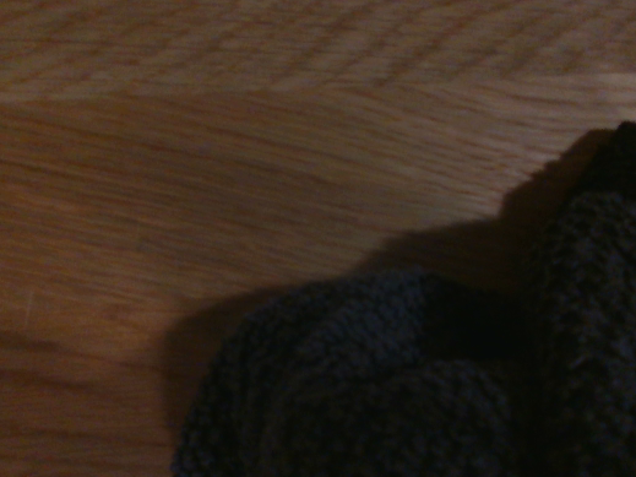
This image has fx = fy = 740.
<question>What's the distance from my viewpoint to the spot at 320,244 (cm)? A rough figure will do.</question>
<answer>I'd estimate 18 centimetres.</answer>
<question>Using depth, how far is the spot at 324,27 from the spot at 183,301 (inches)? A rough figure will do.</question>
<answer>It's about 3 inches.</answer>
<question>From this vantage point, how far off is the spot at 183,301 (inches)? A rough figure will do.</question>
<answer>Around 7 inches.</answer>
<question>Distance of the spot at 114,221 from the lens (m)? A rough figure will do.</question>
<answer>The camera is 0.18 metres from the spot at 114,221.</answer>
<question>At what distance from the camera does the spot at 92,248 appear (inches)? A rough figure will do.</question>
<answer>That's 7 inches.</answer>
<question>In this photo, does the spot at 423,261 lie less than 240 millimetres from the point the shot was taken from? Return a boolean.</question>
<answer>true</answer>
